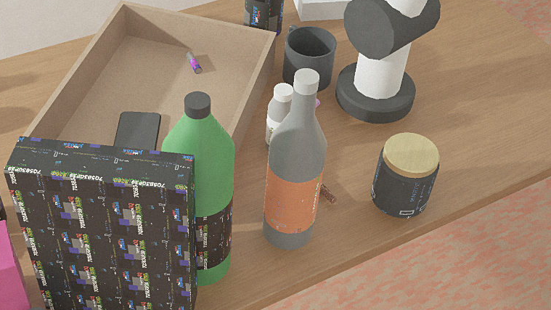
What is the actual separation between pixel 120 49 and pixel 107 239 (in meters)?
0.597

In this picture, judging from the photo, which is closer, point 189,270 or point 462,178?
point 189,270

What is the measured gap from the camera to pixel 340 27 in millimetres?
1436

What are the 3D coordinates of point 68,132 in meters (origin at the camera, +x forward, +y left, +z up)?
(1.184, 0.343, 0.037)

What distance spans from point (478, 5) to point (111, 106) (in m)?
0.798

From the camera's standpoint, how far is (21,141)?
78.8 cm

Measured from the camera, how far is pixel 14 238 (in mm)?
1035

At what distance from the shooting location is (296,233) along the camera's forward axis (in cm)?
102.7

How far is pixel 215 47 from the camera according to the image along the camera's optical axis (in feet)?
4.381

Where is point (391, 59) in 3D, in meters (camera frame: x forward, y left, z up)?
(1.181, -0.190, 0.156)

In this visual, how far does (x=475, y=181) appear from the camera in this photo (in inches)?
46.20

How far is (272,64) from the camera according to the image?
132.7 cm

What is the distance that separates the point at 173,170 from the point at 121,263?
164 millimetres

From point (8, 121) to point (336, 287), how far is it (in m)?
1.062

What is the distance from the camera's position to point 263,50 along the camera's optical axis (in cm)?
125.0

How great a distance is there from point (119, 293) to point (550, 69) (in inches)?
36.58

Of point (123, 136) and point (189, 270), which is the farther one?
point (123, 136)

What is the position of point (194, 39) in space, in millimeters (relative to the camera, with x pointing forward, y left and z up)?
(1335, 150, 215)

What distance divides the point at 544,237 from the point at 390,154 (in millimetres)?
1263

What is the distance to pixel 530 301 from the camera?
196.9 centimetres
